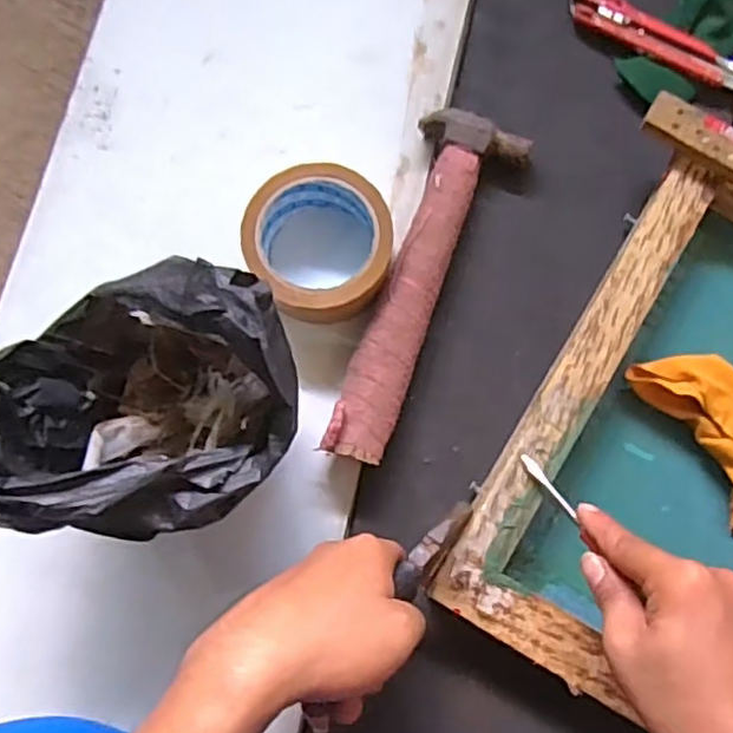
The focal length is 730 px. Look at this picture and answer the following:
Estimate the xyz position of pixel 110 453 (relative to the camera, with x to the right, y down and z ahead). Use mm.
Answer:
(-147, 50, 438)

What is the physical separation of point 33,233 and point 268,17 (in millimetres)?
236

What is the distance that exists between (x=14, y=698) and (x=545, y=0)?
614 mm

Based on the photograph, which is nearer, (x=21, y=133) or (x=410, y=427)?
(x=410, y=427)

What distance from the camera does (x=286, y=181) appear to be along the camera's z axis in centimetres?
48.8

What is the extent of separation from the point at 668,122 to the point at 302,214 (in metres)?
0.26

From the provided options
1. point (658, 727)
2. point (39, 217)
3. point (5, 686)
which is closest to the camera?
point (658, 727)

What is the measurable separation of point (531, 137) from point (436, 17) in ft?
0.39

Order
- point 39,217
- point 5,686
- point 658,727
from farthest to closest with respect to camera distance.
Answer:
point 39,217
point 5,686
point 658,727

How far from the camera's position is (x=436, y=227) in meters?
0.50

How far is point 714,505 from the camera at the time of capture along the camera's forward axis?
19.15 inches

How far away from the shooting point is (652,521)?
0.49m

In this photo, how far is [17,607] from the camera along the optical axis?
0.50 meters

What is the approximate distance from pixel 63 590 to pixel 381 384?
25.1 centimetres

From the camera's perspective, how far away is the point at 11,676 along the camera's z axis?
1.595ft

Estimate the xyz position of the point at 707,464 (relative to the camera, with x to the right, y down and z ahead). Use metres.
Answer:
(0.236, 0.068, 0.492)

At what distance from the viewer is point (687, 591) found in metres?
0.36

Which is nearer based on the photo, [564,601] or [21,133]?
[564,601]

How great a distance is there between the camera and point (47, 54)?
584 millimetres

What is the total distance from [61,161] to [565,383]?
39.1 centimetres

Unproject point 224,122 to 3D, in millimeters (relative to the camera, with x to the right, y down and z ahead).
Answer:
(-105, -183, 557)

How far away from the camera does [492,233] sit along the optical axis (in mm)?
529

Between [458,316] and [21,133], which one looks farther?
[21,133]
